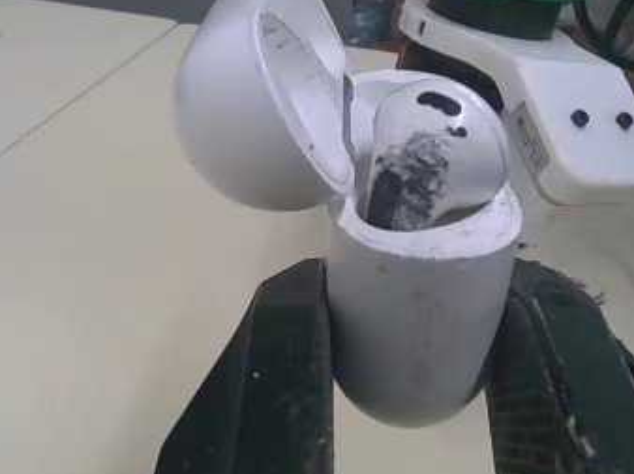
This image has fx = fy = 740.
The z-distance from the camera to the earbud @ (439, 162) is 0.07 m.
